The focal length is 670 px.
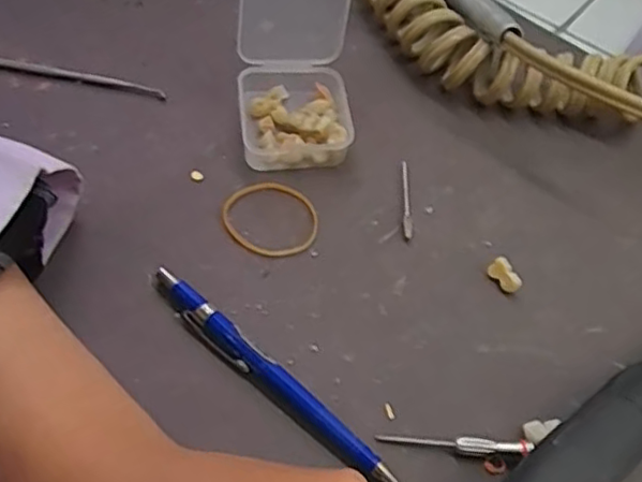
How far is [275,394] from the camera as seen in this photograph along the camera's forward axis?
0.871 ft

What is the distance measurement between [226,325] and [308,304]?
0.04 m

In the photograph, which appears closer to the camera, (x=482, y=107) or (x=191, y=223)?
(x=191, y=223)

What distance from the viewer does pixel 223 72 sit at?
36.5 cm

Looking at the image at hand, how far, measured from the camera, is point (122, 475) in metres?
0.20

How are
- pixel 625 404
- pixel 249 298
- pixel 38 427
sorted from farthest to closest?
pixel 249 298 → pixel 625 404 → pixel 38 427

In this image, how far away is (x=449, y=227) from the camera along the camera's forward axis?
32.9 cm

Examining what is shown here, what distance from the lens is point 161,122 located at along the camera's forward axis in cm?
34.5

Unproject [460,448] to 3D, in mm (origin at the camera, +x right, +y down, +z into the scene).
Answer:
(54, 81, 263)

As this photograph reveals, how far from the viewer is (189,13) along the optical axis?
0.40m

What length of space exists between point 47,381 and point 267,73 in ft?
0.66

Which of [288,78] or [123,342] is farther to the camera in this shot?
[288,78]

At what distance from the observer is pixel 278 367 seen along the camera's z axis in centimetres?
26.9

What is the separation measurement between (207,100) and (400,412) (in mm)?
193

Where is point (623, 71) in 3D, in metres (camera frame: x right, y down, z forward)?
(0.157, -0.088, 0.351)

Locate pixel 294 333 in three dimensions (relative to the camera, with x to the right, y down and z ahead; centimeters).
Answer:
(-1.2, 3.9, 28.5)

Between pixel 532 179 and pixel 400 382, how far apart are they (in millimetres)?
139

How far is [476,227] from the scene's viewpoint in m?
0.33

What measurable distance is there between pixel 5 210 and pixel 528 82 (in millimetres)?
261

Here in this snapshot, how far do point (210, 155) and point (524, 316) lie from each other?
16.9cm

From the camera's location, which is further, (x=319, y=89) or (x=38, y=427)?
(x=319, y=89)

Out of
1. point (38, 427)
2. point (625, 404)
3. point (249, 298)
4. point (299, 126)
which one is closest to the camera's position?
point (38, 427)

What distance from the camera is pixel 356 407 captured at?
273 millimetres
